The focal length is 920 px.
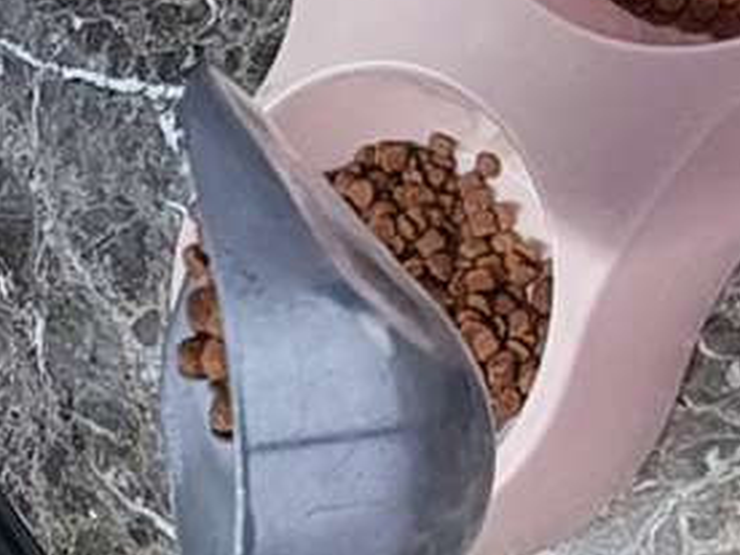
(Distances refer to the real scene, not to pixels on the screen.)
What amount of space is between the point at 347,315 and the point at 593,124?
0.126m

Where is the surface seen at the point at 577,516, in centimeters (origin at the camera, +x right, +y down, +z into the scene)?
(5.7, 6.5, 24.2)

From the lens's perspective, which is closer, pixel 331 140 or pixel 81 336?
pixel 331 140

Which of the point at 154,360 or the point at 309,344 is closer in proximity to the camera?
the point at 309,344

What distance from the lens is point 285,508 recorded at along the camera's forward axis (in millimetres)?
91

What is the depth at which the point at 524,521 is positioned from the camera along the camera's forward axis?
0.751ft

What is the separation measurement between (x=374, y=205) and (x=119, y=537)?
0.190 metres

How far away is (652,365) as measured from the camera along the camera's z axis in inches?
8.91

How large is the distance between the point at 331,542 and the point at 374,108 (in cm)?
19.3

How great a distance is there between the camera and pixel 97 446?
37.9 cm

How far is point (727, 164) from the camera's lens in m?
0.199

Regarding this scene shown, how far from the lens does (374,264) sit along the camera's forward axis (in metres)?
0.110

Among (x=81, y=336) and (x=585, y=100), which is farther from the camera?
(x=81, y=336)

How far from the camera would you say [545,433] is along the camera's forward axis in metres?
0.209

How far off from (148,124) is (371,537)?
310mm

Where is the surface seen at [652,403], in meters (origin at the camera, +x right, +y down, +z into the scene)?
(0.074, 0.033, 0.233)

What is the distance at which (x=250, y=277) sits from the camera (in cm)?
10.2

